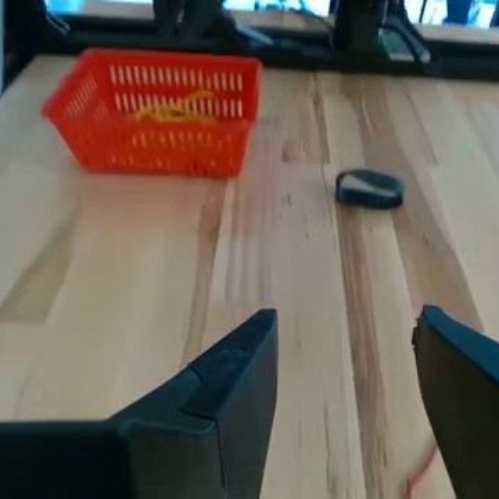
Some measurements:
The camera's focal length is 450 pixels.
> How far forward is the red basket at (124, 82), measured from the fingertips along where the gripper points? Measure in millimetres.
That'd be 331 millimetres.
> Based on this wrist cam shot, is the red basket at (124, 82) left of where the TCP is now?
Yes.
